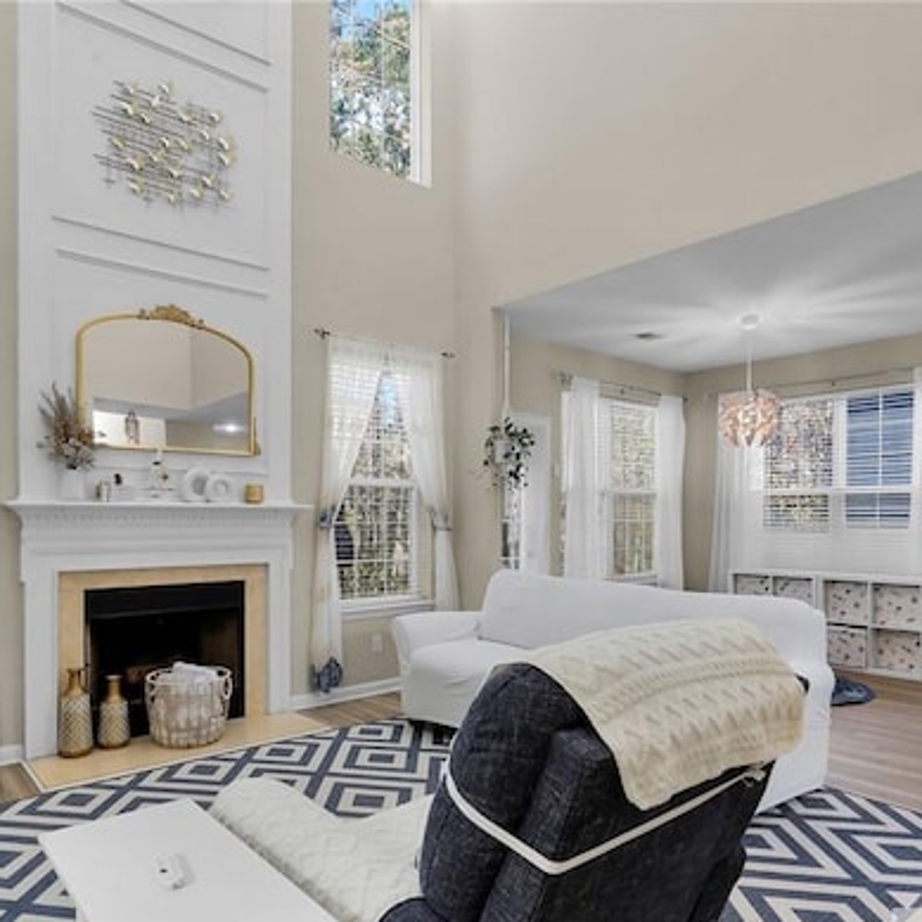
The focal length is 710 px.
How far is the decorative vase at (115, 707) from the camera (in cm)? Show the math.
Endpoints: (114, 674), (113, 749)
True size ≈ 39.6 cm
Size in pixels = √((114 - 113)² + (749 - 674)²) = 75 px
Depth = focal length · true size / size in pixels = 710 · 39.6 / 75 = 374.9 cm
